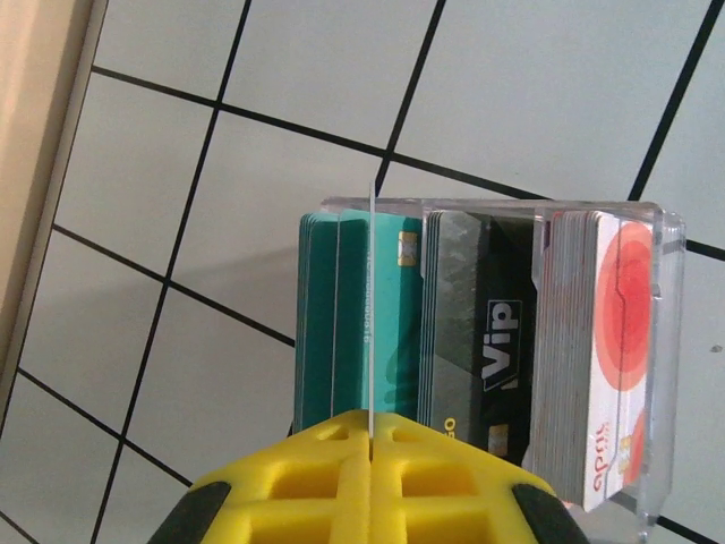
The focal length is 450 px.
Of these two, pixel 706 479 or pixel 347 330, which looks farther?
pixel 706 479

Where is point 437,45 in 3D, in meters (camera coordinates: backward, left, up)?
(-0.195, -0.034, 0.100)

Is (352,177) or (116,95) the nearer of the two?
(352,177)

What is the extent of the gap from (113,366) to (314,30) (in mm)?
218

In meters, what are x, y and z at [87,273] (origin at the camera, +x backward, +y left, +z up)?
(-0.271, 0.166, 0.000)

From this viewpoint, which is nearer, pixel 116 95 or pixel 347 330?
pixel 347 330

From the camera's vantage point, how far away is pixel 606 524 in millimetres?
173

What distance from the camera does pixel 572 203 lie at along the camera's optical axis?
0.158 m

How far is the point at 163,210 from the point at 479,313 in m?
0.189

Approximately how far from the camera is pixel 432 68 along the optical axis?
0.196 metres

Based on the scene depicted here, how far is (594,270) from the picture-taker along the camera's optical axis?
0.125 meters

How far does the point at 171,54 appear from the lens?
246 millimetres

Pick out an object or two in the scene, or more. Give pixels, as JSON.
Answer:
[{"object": "clear box", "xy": [663, 340]}]

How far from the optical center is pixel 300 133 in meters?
0.219

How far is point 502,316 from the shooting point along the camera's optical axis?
146mm

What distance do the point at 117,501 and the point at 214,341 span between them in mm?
123

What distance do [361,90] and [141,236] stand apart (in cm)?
14.9

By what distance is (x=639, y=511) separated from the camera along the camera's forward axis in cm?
16.9
